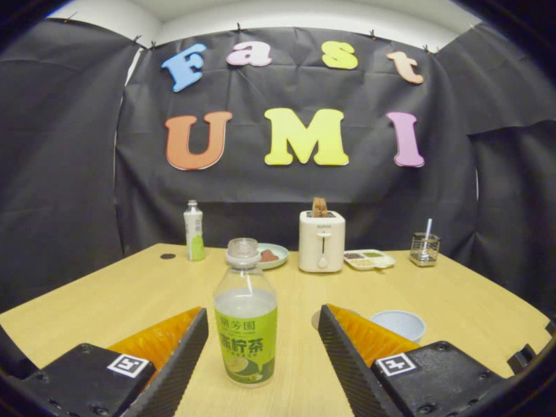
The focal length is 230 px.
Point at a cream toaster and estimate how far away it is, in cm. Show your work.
Location: (321, 240)
Edge pixels: (299, 241), (344, 241)
Apparent size = 344 - 299 = 45 px
True size ≈ 11.9 cm
Depth = focal length × true size / apparent size = 230 × 11.9 / 45 = 60.8 cm
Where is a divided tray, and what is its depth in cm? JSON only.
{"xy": [368, 259], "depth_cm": 61.9}
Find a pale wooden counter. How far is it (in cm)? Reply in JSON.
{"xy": [127, 293], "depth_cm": 42.2}
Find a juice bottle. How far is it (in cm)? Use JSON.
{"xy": [245, 314], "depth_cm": 17.1}
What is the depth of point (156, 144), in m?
0.888
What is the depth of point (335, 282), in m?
0.511
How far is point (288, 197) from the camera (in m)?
0.854
